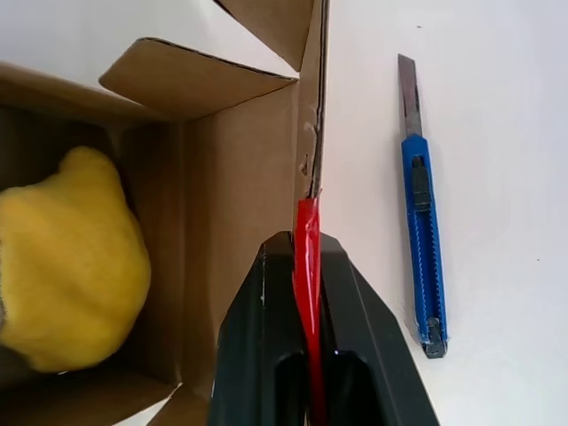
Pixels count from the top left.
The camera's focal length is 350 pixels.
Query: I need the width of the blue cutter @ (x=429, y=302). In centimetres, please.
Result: about 1.4 centimetres
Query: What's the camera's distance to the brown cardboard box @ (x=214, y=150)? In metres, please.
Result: about 0.147 metres
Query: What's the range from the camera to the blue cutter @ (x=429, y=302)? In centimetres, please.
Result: about 18.0 centimetres
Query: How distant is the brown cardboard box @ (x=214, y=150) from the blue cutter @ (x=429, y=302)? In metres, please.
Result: about 0.132 metres
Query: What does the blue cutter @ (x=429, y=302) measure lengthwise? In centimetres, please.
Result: about 16.7 centimetres
